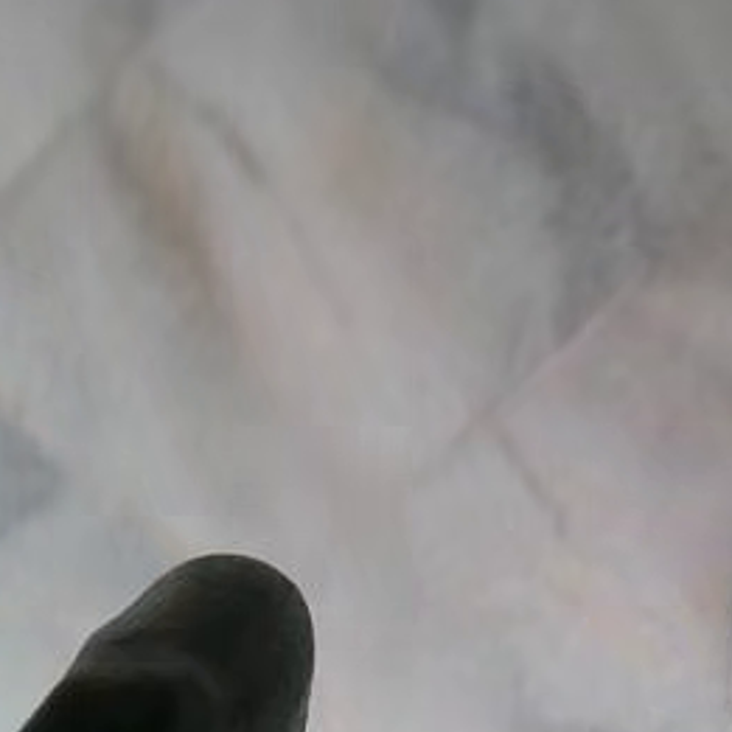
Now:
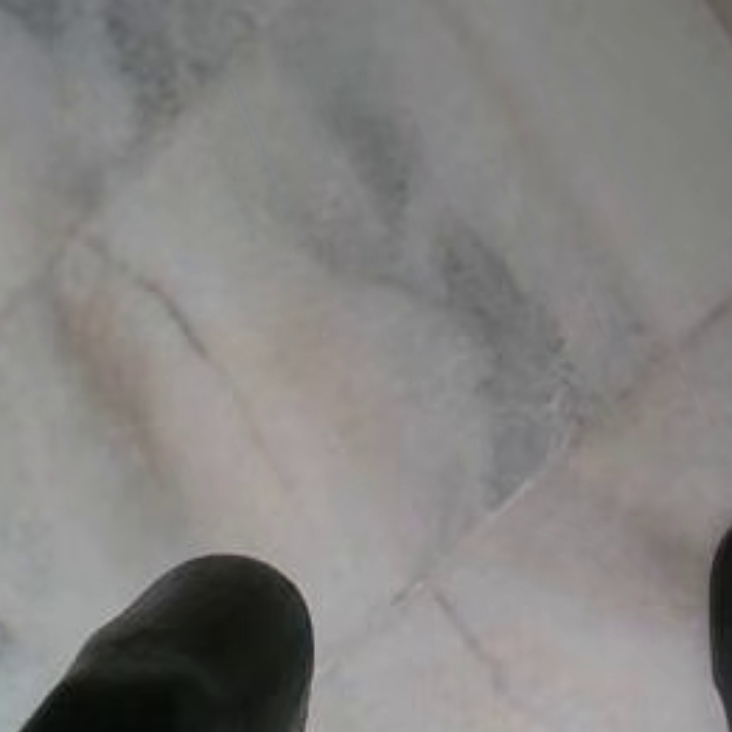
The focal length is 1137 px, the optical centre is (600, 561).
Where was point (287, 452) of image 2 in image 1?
[348, 287]
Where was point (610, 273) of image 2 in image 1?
[683, 101]
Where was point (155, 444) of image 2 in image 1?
[212, 278]
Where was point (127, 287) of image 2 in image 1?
[184, 113]
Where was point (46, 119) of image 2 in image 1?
out of view
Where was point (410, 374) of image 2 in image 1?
[476, 206]
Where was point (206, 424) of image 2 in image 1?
[264, 257]
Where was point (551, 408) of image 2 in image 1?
[620, 242]
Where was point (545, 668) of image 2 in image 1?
[609, 512]
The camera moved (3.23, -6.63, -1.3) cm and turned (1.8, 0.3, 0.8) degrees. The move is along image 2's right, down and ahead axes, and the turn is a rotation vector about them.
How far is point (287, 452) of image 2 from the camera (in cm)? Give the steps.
Same point in image 1: (348, 287)
Lens distortion: small
With the camera's turn undone = (348, 287) rotated by (-1.8, -0.3, -0.8) degrees = (340, 328)
Shift in y = 328 − 452 = -124 px
Pixels from centre = 328 − 561 = -233 px
Depth = (focal length × move down − pixels from centre × move ahead) / shift = (1137 × (-6.63) − (-233) × (-1.3)) / (-124) = (-7538.31 − 302.9) / (-124) = -7841.21 / (-124) = 63.2 cm
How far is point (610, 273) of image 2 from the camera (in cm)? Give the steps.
Same point in image 1: (683, 101)
Lens distortion: small
With the camera's turn undone = (683, 101) rotated by (-1.8, -0.3, -0.8) degrees = (670, 141)
Shift in y = 141 − 273 = -132 px
Pixels from centre = 141 − 561 = -420 px
Depth = (focal length × move down − pixels from centre × move ahead) / shift = (1137 × (-6.63) − (-420) × (-1.3)) / (-132) = (-7538.31 − 546) / (-132) = -8084.31 / (-132) = 61.2 cm
